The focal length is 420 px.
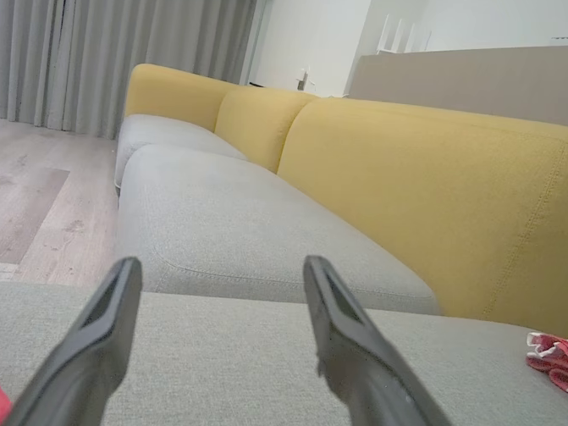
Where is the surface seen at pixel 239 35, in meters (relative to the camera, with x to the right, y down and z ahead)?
(-0.374, -1.484, 3.525)

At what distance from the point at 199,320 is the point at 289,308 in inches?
4.70

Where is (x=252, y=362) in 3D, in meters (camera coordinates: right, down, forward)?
(-0.026, 0.124, 0.337)

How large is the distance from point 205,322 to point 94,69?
3372 millimetres

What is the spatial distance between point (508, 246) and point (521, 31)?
106.8 centimetres

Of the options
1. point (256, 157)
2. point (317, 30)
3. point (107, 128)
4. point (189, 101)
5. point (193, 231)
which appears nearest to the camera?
point (193, 231)

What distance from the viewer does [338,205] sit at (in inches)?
49.91

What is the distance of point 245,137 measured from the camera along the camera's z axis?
212.5cm

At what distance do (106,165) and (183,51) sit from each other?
142.3 cm

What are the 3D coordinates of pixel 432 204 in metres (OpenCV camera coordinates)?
(0.313, -0.016, 0.942)

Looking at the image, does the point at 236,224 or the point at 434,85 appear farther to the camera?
the point at 434,85

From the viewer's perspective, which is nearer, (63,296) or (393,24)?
(63,296)

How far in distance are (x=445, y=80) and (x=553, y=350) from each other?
1165 mm

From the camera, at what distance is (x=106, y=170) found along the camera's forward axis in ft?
7.62

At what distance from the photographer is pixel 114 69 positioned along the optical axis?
126.99 inches

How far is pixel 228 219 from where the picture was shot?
30.68 inches

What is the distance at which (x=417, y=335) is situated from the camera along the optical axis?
503 millimetres

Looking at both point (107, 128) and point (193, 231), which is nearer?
point (193, 231)

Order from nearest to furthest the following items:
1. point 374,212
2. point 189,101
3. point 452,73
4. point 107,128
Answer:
point 374,212, point 452,73, point 189,101, point 107,128

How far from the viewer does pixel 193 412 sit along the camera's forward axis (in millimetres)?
262

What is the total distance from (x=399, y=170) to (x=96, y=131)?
294.5cm

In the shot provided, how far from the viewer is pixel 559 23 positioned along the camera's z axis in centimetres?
140.3

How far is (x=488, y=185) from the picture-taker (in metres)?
0.83
